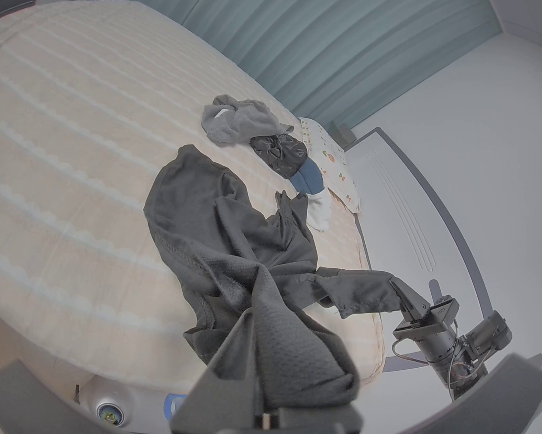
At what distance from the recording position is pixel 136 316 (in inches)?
6.40

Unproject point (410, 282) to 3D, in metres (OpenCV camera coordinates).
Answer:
(0.572, 0.263, 0.592)

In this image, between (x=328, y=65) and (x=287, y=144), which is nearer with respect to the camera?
(x=287, y=144)

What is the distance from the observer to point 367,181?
1.03 meters

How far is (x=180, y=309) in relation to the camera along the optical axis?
0.20 metres

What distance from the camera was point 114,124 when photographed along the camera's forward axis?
0.23 meters

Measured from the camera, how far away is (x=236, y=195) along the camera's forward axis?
0.35 metres

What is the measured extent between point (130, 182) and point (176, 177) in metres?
0.07

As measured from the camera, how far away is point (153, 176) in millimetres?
258

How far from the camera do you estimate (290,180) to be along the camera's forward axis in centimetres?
60.9

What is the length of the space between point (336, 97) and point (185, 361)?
1.85m

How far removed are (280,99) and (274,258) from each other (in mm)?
1516

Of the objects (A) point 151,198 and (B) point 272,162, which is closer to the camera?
(A) point 151,198

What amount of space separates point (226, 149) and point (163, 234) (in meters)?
0.30

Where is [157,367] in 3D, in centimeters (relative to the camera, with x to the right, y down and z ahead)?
(-13.5, 18.1, 14.9)

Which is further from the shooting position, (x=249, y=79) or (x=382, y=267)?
(x=249, y=79)

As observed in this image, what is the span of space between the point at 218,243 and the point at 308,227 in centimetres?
34.4

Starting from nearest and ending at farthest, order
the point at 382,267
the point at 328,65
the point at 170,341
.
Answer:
the point at 170,341 → the point at 382,267 → the point at 328,65

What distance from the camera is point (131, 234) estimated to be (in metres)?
0.20

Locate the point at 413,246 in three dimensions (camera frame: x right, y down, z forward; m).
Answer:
(0.627, 0.125, 0.651)

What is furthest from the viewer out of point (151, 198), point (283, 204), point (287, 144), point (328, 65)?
point (328, 65)

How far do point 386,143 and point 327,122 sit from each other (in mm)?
699

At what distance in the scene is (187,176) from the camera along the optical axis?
285mm
